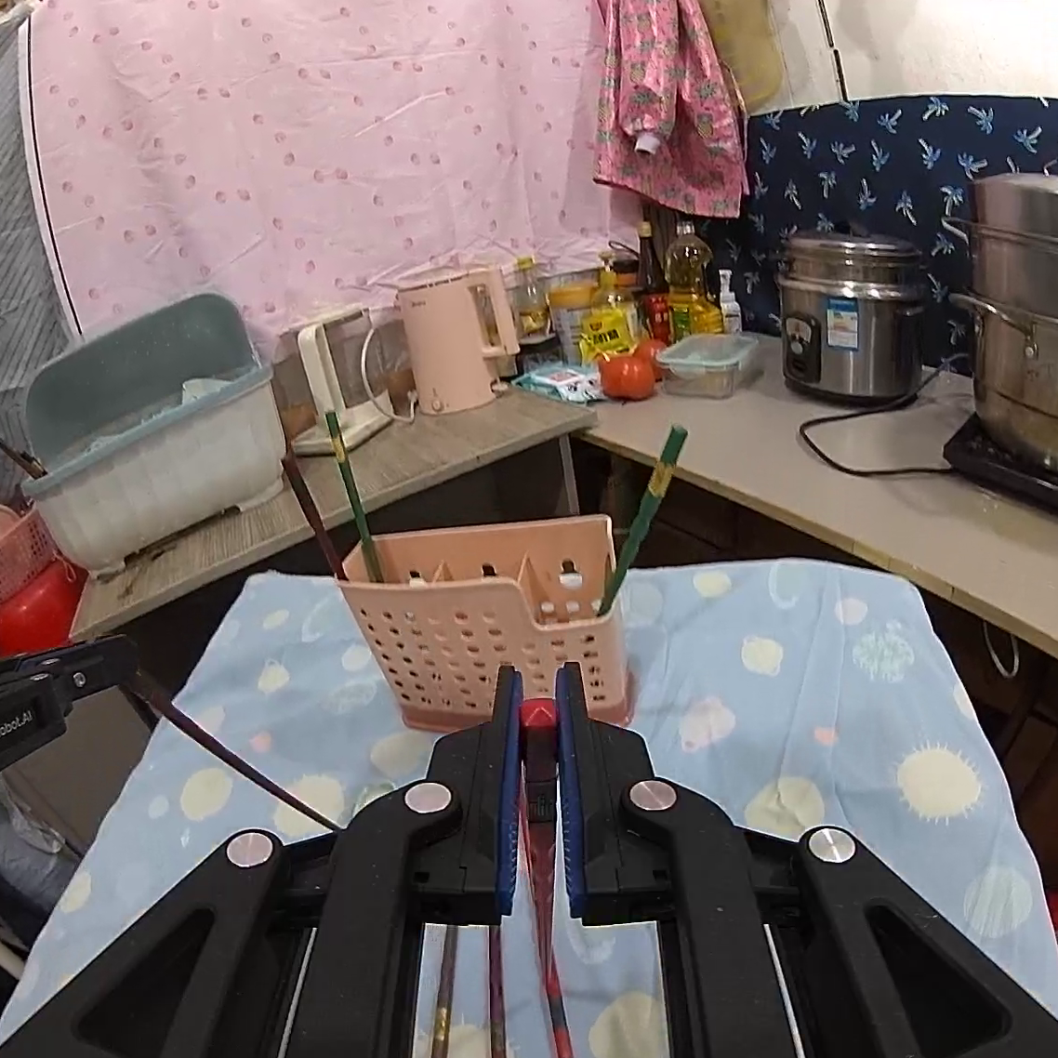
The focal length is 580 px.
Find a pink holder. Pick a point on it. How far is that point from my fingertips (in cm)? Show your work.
Where the fingertips would meet: at (547, 703), depth ≈ 12.9 cm
Pink holder: at (468, 604), depth ≈ 35.6 cm
Forward = object depth - fingertip depth = 35.6 - 12.9 = 22.7 cm
Right of the fingertips ≈ -4.7 cm
Down from the fingertips ≈ 0.1 cm
Straight-line distance = √(forward² + right² + down²) = √(22.7² + (-4.7)² + 0.1²) = 23.2 cm
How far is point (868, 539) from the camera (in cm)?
50.1
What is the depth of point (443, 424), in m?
0.91
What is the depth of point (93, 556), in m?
0.63
